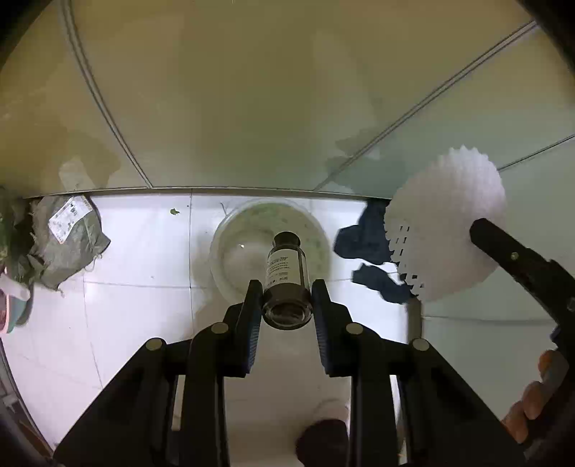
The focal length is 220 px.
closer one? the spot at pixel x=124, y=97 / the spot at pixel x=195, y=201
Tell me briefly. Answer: It looks like the spot at pixel x=124, y=97 is nearer.
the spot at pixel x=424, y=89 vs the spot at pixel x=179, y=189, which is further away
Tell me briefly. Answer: Looks like the spot at pixel x=179, y=189.
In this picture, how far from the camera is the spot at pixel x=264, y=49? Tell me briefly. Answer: Depth: 13.0 centimetres.
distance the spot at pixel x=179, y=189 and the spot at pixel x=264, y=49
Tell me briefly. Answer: I'd say 34.4 centimetres.
